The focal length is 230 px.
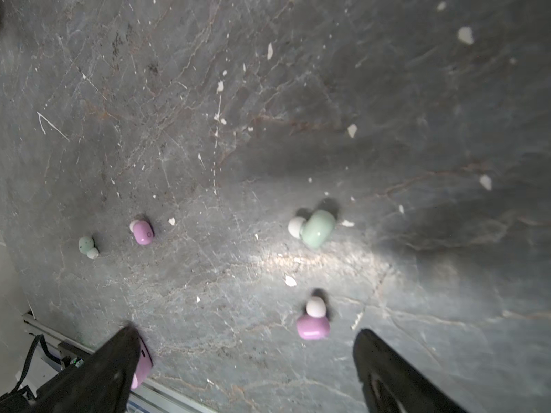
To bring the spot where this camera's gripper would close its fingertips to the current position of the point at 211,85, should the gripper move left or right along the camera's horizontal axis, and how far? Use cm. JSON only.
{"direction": "left", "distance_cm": 3.0}

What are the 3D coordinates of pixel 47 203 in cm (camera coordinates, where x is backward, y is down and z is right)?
(-29.0, -0.4, -32.5)

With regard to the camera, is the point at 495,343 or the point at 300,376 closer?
the point at 495,343

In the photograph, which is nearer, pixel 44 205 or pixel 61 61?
pixel 61 61

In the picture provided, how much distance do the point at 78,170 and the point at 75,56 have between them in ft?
0.359

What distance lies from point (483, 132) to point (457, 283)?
0.219 feet

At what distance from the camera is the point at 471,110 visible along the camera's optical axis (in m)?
0.108

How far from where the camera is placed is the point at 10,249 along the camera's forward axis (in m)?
0.415

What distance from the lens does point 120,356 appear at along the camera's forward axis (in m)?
0.072

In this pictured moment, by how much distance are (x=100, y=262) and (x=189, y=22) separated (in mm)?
272

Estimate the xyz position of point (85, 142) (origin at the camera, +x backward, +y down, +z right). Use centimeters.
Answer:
(-21.9, -6.3, -19.9)

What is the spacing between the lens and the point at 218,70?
0.475 feet

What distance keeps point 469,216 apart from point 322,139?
0.245 ft

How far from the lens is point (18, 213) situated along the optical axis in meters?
0.348

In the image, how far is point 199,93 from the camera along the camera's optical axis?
0.154 metres

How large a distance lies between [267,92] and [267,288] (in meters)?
0.126

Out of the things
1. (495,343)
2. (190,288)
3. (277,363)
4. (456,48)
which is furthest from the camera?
(190,288)

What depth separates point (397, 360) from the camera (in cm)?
8.1

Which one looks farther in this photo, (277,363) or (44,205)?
(44,205)

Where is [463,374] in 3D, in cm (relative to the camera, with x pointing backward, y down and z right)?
(-13.5, 8.3, 9.8)

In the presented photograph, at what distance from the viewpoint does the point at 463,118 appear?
10.9cm

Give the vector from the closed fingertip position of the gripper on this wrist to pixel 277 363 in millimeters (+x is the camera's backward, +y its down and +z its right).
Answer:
(-94, 68, 13)

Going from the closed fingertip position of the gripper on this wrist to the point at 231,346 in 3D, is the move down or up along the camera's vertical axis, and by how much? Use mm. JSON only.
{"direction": "down", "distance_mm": 68}

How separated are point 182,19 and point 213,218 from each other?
128 millimetres

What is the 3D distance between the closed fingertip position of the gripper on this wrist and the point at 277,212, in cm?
7.8

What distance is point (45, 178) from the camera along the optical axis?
275 mm

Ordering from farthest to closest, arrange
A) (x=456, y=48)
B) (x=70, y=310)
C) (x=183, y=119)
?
(x=70, y=310)
(x=183, y=119)
(x=456, y=48)
